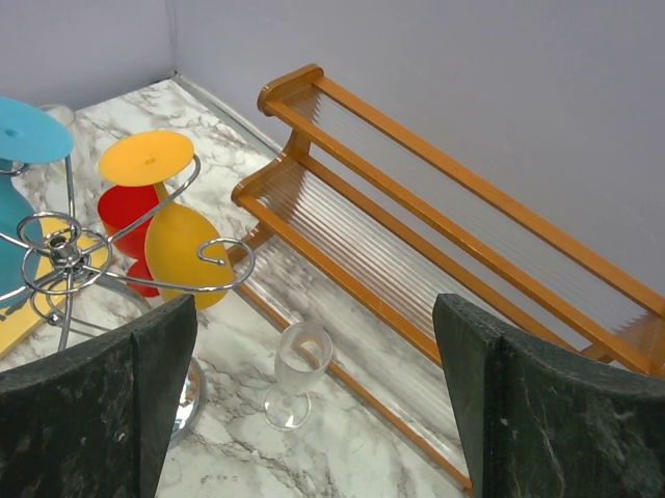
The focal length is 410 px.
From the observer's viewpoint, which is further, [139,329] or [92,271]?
[92,271]

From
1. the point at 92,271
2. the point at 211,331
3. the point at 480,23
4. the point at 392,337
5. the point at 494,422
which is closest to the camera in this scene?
the point at 494,422

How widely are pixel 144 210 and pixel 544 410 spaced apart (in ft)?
1.701

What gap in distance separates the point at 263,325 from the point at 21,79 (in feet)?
2.132

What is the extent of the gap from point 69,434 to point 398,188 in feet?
1.283

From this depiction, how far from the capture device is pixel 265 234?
2.304 feet

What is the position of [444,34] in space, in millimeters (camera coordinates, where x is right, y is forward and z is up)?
(141, 521, 278)

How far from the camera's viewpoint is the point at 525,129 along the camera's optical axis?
51.6 cm

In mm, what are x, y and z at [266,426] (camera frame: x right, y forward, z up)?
(-91, 543, -235)

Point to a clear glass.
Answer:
(296, 374)

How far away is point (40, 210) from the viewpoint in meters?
0.668

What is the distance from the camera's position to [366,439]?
0.558m

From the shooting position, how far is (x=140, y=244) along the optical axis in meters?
0.539

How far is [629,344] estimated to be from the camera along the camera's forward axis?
15.54 inches

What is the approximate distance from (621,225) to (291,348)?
42.9 cm

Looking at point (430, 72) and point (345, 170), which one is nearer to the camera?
point (430, 72)

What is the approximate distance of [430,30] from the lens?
52.9cm

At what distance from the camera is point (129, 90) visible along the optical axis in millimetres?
924
